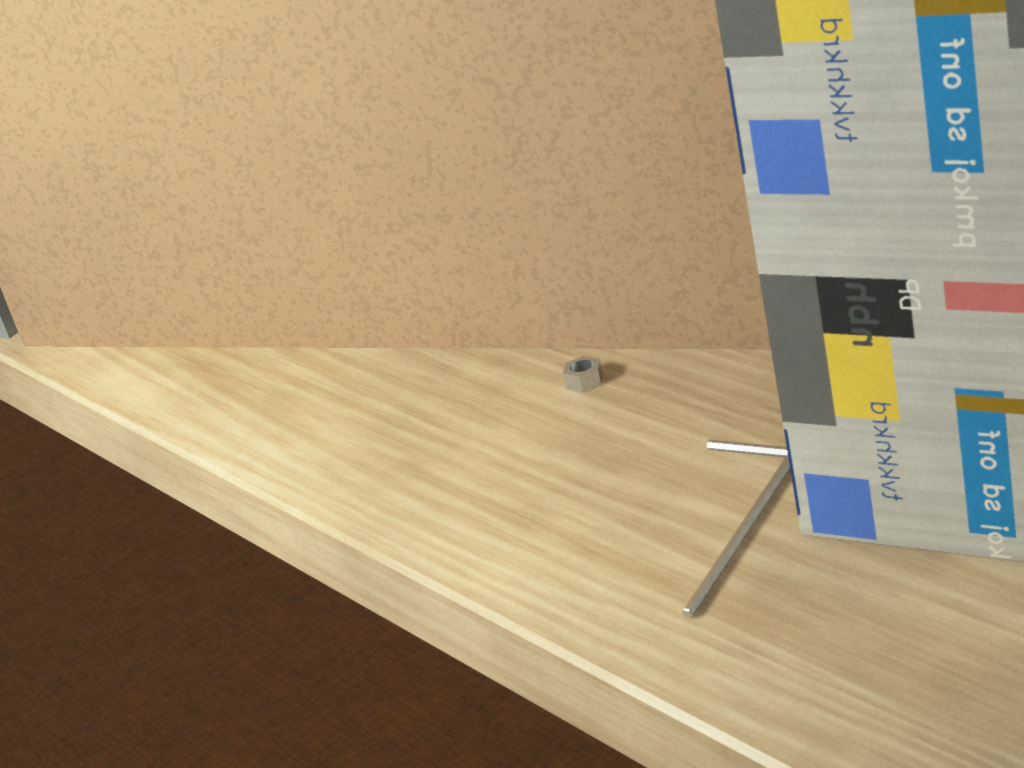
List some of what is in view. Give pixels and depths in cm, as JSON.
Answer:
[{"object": "hex key", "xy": [747, 519], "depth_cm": 50.6}]

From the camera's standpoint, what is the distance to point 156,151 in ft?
2.165

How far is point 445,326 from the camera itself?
651mm

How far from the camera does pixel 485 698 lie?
188.1cm

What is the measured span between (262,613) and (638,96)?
164.0 centimetres

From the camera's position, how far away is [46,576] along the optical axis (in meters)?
2.314

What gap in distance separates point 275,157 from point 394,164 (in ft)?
0.165

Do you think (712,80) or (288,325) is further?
(288,325)

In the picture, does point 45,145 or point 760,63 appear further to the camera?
point 45,145

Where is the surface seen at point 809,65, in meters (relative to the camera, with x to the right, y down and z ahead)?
(0.074, -0.079, 0.418)

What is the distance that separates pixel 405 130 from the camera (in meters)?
0.611

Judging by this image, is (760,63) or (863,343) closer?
(760,63)

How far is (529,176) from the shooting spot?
1.971 feet

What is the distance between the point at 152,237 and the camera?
684 mm

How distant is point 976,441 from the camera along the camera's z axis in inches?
17.78

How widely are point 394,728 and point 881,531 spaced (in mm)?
1447

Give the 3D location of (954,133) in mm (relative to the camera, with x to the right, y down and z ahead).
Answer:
(107, -61, 409)

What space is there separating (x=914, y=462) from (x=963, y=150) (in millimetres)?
95
